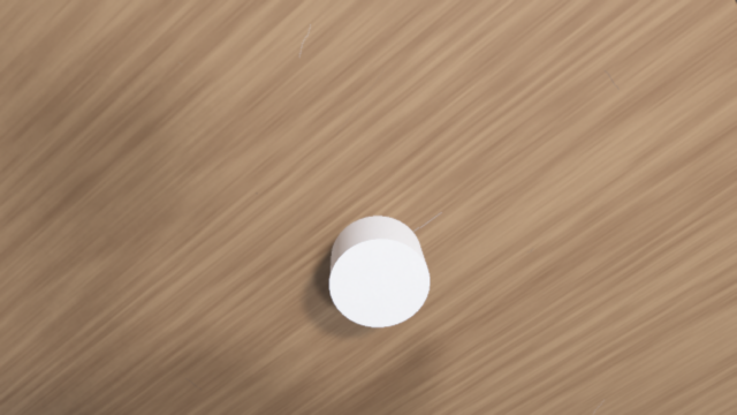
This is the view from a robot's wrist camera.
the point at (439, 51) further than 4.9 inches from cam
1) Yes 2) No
1) Yes
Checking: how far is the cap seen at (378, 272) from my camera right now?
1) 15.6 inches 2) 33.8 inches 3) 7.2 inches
3) 7.2 inches
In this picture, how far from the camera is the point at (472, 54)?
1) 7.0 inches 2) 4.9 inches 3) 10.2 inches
1) 7.0 inches
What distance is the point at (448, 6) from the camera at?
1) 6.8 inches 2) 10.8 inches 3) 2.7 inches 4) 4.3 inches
1) 6.8 inches
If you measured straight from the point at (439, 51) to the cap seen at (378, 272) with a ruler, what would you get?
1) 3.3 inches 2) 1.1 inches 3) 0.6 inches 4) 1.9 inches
1) 3.3 inches
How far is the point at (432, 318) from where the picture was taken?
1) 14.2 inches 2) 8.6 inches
2) 8.6 inches
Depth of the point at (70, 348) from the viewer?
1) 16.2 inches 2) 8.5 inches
2) 8.5 inches
